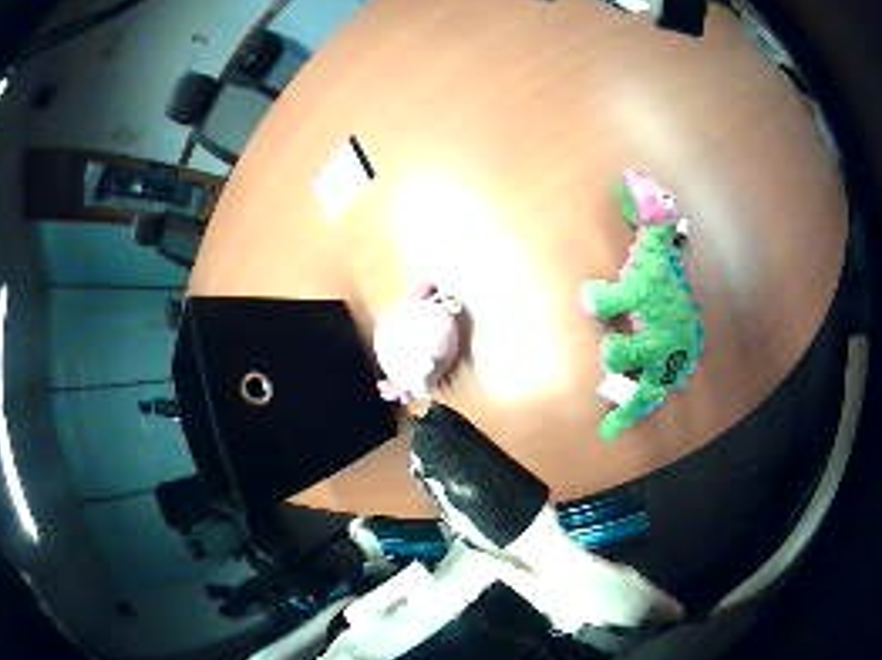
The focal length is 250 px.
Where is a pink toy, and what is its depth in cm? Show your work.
Location: (415, 338)
Edges: (375, 343), (459, 343)
Apparent span = 459 - 375 = 84 px
Physical span: about 11.0 cm
Depth = focal length * physical span / apparent span = 250 * 11.0 / 84 = 32.7 cm
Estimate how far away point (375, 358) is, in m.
0.448
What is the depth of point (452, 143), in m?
0.362
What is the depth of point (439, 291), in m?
0.379
